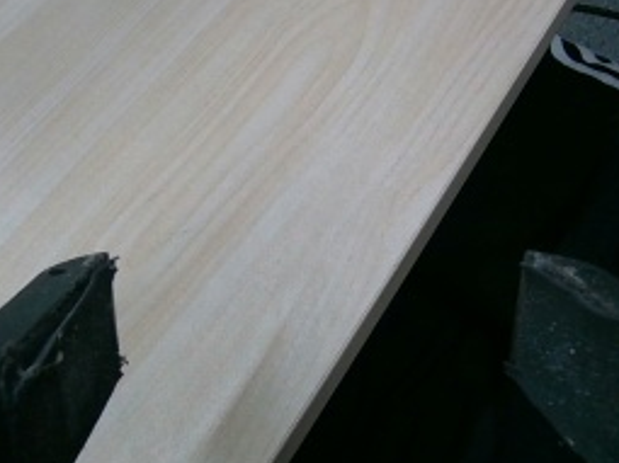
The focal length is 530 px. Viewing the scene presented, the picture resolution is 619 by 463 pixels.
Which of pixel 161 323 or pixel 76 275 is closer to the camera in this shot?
pixel 76 275

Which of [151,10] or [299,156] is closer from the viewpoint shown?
[299,156]

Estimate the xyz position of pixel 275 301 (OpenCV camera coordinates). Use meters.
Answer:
(-0.009, 0.018, 0.136)

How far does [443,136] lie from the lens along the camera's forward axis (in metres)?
0.153

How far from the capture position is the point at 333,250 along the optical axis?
0.461 ft

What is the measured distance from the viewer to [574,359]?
0.083 meters

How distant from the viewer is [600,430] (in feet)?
0.253

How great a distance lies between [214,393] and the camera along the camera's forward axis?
12.6 cm

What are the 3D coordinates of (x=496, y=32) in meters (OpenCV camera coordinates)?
(0.058, -0.062, 0.170)

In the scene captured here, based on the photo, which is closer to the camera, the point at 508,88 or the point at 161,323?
the point at 161,323

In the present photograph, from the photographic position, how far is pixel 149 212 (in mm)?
154

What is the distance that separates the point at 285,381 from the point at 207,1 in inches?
5.78

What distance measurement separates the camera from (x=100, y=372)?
0.087m

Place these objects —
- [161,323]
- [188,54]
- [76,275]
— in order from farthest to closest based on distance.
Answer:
[188,54]
[161,323]
[76,275]

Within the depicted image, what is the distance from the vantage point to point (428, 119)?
0.515ft

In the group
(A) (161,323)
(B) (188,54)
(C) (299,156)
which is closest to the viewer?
(A) (161,323)

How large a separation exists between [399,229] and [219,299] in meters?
0.051

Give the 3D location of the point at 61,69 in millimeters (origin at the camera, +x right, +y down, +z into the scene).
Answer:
(-93, -61, 192)

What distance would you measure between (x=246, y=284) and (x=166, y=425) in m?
0.040

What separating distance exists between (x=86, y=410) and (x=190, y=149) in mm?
99

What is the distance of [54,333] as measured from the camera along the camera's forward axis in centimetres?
7.1

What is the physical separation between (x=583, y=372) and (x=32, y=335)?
0.259ft
